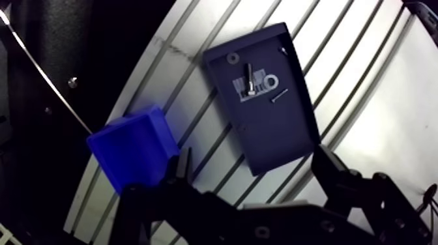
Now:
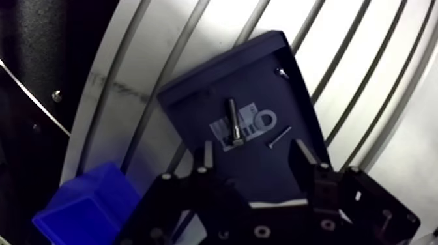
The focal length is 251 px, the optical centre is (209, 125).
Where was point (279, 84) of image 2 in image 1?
[280, 58]
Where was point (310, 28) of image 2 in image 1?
[304, 24]
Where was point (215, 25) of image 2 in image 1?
[242, 16]
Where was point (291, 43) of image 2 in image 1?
[291, 33]
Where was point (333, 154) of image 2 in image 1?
[318, 116]
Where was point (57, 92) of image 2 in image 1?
[74, 79]
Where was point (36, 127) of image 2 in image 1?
[48, 110]
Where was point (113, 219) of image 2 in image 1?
[159, 136]
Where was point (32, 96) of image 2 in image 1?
[49, 80]
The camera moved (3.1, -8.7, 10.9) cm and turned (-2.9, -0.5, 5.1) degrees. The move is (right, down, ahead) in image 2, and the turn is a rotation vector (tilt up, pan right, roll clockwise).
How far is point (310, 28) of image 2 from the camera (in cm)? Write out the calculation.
Same point in image 1: (304, 24)
Lens distortion: too large to triangulate
Depth ≈ 22.6 cm
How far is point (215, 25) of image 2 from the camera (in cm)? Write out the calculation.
Same point in image 1: (242, 16)
Lens distortion: too large to triangulate
Depth ≈ 22.3 cm
